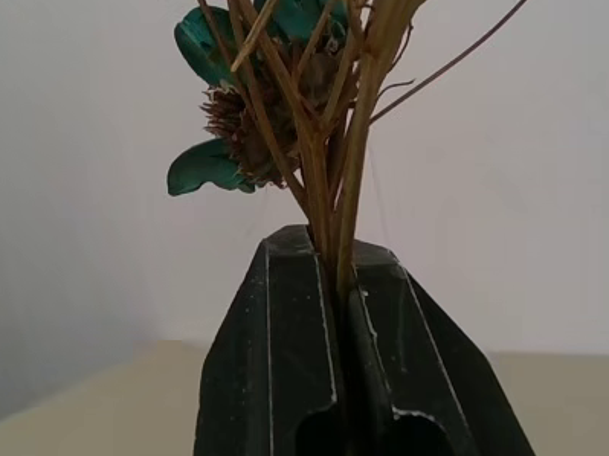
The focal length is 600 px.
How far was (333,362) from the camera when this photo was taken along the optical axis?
0.064 meters

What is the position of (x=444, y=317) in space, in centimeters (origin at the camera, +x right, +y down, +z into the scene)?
(1.6, 1.1, 7.3)

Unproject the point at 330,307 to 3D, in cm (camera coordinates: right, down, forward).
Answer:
(0.3, 0.9, 7.0)

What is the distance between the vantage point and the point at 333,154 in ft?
0.279

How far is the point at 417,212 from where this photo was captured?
25.95 inches

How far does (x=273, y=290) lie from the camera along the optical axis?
0.072m

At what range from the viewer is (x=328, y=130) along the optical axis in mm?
85

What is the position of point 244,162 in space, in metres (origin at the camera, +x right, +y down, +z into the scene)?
(-0.010, -0.011, 0.097)

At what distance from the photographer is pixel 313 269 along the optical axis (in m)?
0.076

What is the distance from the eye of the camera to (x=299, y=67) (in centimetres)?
8.6

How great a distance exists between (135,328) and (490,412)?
0.880m

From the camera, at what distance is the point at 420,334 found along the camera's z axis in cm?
6.9

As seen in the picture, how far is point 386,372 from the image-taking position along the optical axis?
0.210ft
